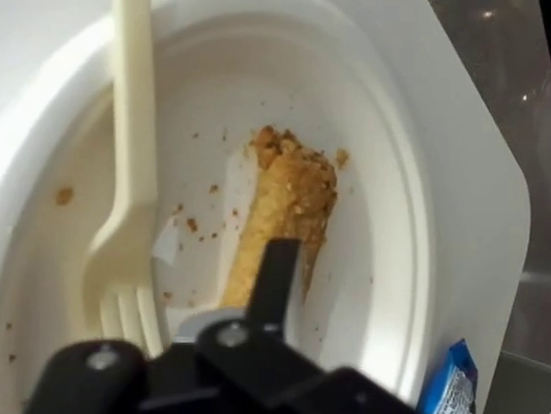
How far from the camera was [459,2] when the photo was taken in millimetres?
1982

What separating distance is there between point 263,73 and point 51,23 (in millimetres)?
75

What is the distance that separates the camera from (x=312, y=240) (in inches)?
10.10

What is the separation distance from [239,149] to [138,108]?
5.9 centimetres

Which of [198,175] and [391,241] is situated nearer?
[198,175]

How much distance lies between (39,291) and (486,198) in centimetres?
27.6

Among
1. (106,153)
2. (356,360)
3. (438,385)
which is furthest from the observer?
(438,385)

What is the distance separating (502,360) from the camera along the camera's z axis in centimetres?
64.4

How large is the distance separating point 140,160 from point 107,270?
33 mm

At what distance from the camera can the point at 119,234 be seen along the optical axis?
0.197m

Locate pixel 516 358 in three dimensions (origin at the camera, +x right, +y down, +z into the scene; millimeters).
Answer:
(221, 139, 645)

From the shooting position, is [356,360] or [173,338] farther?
[356,360]

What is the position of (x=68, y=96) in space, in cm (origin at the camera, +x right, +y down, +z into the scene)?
(-5.3, -2.9, 19.4)

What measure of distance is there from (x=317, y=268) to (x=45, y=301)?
0.117m

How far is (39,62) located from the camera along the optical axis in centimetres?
19.4

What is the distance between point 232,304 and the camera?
241 mm

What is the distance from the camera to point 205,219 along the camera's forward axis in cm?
23.7

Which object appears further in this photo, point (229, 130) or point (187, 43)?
point (229, 130)

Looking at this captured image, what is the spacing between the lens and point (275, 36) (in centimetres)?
23.9

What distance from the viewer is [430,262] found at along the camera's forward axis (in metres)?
0.316

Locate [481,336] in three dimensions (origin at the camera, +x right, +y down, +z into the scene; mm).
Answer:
(120, 76, 410)

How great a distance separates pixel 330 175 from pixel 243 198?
0.038 meters

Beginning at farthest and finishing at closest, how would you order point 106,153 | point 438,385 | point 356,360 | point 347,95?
point 438,385
point 356,360
point 347,95
point 106,153
